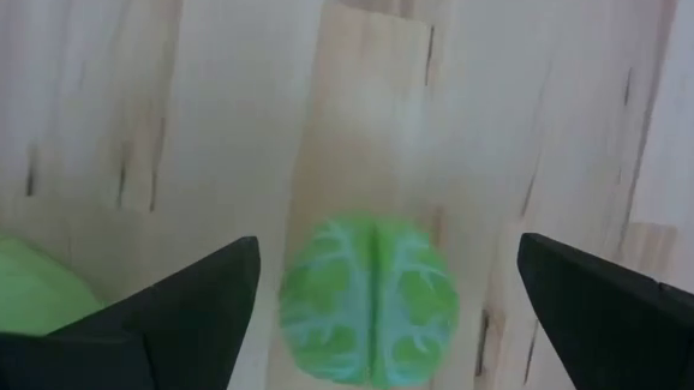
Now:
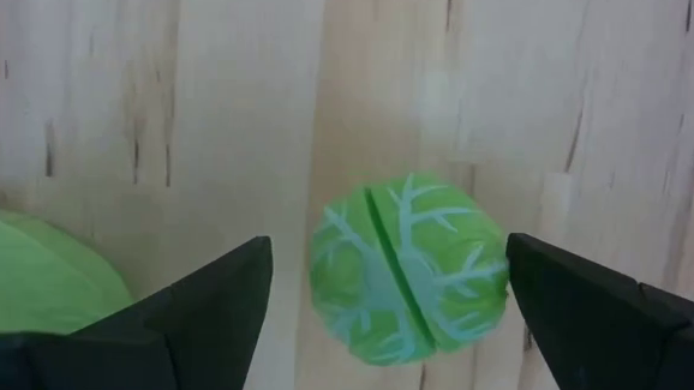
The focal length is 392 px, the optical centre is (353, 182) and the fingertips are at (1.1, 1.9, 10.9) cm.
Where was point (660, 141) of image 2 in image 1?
[600, 195]
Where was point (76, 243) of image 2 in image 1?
[52, 263]
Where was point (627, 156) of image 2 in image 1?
[572, 207]
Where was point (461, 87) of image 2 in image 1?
[435, 135]
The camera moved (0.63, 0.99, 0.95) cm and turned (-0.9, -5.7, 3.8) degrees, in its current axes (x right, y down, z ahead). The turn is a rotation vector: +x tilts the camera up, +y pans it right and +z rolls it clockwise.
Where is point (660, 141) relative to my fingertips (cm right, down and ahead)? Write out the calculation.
In image 1: (600, 195)
Lens distortion: small
Corrected for the turn = (600, 195) rotated by (0.9, 5.7, -3.8) degrees = (658, 171)
Shift in y = 171 - 141 = 30 px
Pixels from centre = 171 - 182 = -11 px
Depth = (focal length * move down - pixels from centre * move ahead) / shift = (392 * 0.99 - (-11) * 0.95) / 30 = (388.08 - (-10.45)) / 30 = 398.53 / 30 = 13.3 cm
Right of the camera ~ 10.6 cm
Down from the camera ~ -1.4 cm
Offset = (right, down, depth) - fingertips = (10.6, -1.4, 13.3) - (1.1, 1.9, 10.9) = (9.5, -3.3, 2.4) cm
If I closed now, would that point be between the fingertips? no
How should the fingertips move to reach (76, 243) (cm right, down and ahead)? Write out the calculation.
In image 1: (52, 263)
Lens distortion: small
Corrected for the turn = (52, 263) rotated by (0.9, 5.7, -3.8) degrees = (116, 269)
Shift in x = 116 - 76 = 40 px
Pixels from centre = 116 - 353 = -237 px
Depth = (focal length * move right - pixels from centre * move ahead) / shift = (392 * 0.63 - (-237) * 0.95) / 40 = (246.96 - (-225.15)) / 40 = 472.11 / 40 = 11.8 cm
Right of the camera ~ -8.5 cm
Down from the camera ~ 1.8 cm
Offset = (right, down, depth) - fingertips = (-8.5, 1.8, 11.8) - (1.1, 1.9, 10.9) = (-9.6, -0.1, 0.9) cm
If I closed now, would that point be between the fingertips? no
